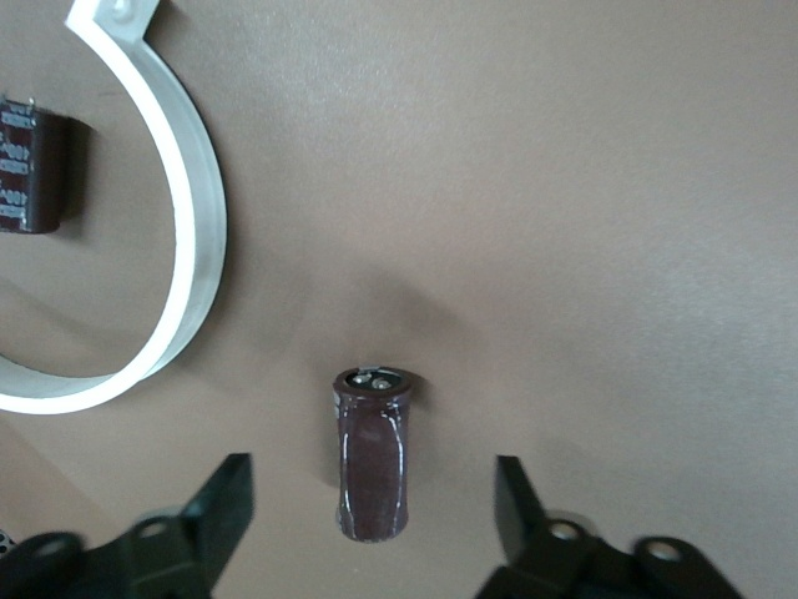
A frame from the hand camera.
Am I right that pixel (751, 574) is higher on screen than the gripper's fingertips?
No.
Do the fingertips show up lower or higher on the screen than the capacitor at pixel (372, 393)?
The fingertips are lower in the photo.
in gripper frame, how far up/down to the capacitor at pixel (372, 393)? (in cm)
The gripper should go 2.9 cm up.
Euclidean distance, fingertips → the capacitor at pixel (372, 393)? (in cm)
Something like 3.2 cm.
